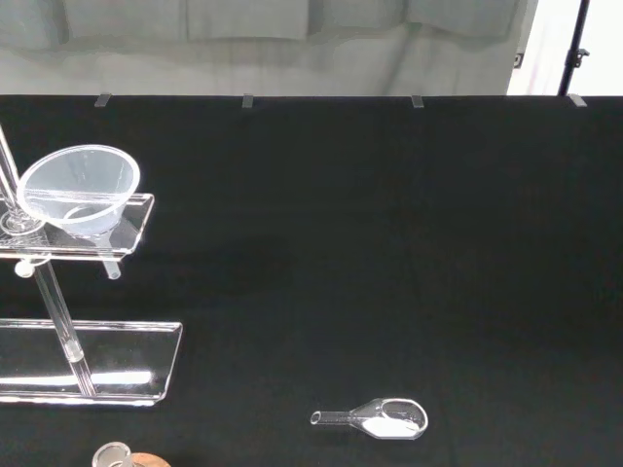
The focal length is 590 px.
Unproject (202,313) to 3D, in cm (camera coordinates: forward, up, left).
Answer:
(66.7, -8.9, 12.5)

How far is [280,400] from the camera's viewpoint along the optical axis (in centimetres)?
58.4

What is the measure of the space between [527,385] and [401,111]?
22.55 inches

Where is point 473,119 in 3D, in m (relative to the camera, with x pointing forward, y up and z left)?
(1.020, 0.197, -0.272)

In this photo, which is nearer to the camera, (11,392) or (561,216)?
(11,392)

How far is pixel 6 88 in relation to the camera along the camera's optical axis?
49.97 inches

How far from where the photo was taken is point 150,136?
3.128 ft

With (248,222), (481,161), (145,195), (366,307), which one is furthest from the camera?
(481,161)

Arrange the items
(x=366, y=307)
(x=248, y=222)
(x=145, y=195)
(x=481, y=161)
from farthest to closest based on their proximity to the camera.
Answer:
(x=481, y=161) → (x=248, y=222) → (x=366, y=307) → (x=145, y=195)

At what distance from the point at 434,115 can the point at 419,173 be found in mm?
187

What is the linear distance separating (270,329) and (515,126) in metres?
0.593

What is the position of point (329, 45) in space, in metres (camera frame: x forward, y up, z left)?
(1.305, 0.415, -0.033)

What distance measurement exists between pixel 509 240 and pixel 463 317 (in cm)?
16.1

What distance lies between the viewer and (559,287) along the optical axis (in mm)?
713

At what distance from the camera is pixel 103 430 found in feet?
1.822

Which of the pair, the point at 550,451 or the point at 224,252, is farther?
the point at 224,252

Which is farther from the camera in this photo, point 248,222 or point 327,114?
point 327,114

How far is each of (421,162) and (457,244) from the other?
0.629ft

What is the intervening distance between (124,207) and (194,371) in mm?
215

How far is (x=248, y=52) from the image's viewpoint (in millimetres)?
1281

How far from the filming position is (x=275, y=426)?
561 mm

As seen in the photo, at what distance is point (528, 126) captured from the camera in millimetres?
1003

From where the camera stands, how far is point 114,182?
18.96 inches
